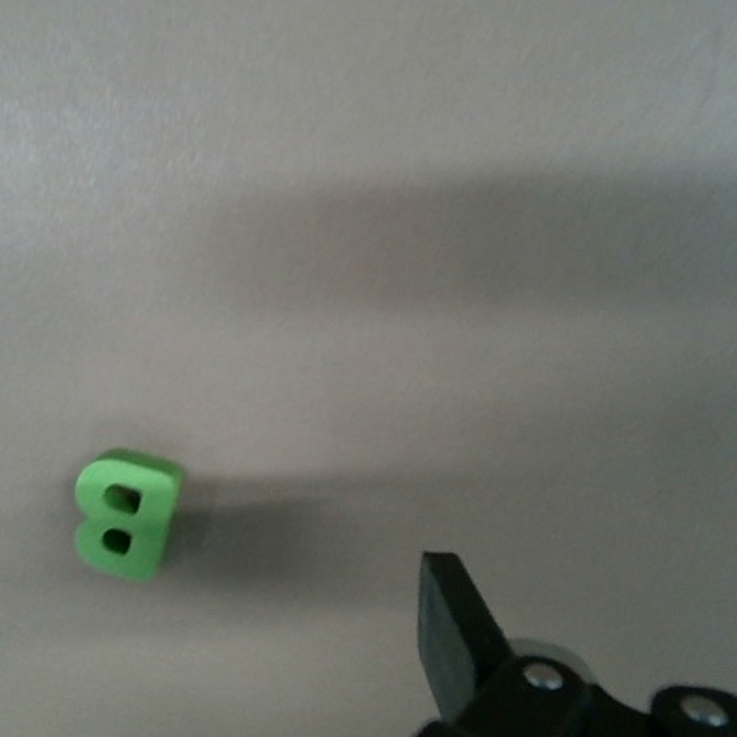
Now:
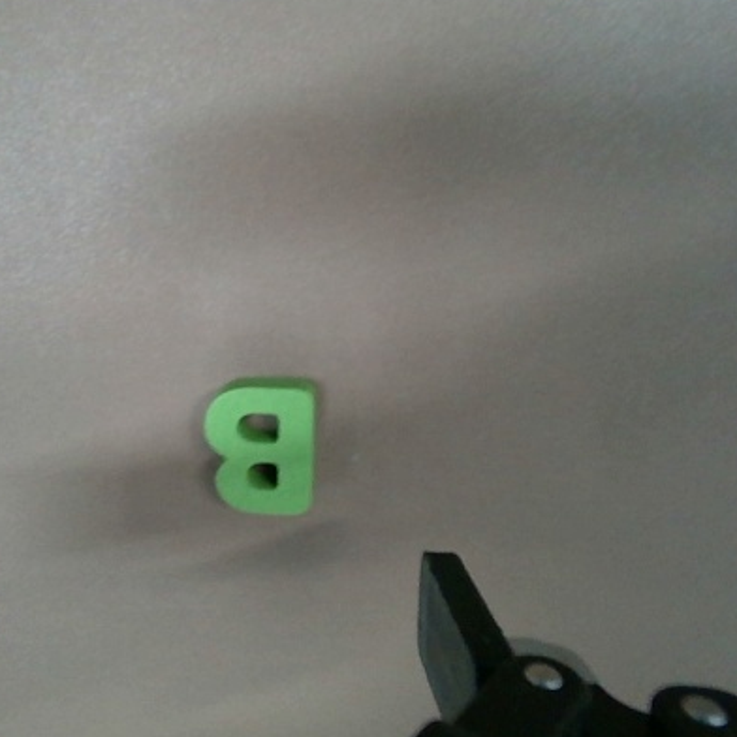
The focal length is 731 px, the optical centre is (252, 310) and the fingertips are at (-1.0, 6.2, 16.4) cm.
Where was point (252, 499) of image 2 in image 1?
[102, 558]
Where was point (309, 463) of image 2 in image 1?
[161, 539]
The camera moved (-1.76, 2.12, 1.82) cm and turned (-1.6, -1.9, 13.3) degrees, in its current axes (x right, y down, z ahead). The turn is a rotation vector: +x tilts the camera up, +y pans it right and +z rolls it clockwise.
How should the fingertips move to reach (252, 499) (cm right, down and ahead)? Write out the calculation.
Same point in image 1: (102, 558)
Lens distortion: small
With the camera's turn undone = (102, 558) rotated by (1.6, 1.9, -13.3) degrees = (186, 559)
Parallax in x = 186 - 252 = -66 px
Pixels from centre = 186 - 252 = -66 px
Depth = (focal length · move right - pixels from centre · move ahead) / parallax = (731 · (-1.76) - (-66) · 1.82) / (-66) = (-1286.56 - (-120.12)) / (-66) = -1166.44 / (-66) = 17.7 cm
Right of the camera = (x - centre x) · depth / focal length = (252 - 252) · 17.7 / 731 = 0.0 cm
Down from the camera = (y - centre y) · depth / focal length = (499 - 310) · 17.7 / 731 = 4.6 cm
From the fingertips = (right, down, depth) - fingertips = (0.0, 4.6, 17.7) - (-1.0, 6.2, 16.4) = (1.0, -1.6, 1.3) cm
Between the fingers? maybe
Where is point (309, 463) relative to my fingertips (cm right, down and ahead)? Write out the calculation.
Same point in image 1: (161, 539)
Lens distortion: small
With the camera's turn undone = (161, 539) rotated by (1.6, 1.9, -13.3) degrees = (238, 528)
Parallax in x = 238 - 309 = -71 px
Pixels from centre = 238 - 252 = -14 px
Depth = (focal length · move right - pixels from centre · move ahead) / parallax = (731 · (-1.76) - (-14) · 1.82) / (-71) = (-1286.56 - (-25.48)) / (-71) = -1261.08 / (-71) = 17.8 cm
Right of the camera = (x - centre x) · depth / focal length = (309 - 252) · 17.8 / 731 = 1.4 cm
Down from the camera = (y - centre y) · depth / focal length = (463 - 310) · 17.8 / 731 = 3.7 cm
From the fingertips = (right, down, depth) - fingertips = (1.4, 3.7, 17.8) - (-1.0, 6.2, 16.4) = (2.4, -2.5, 1.4) cm
Between the fingers? no
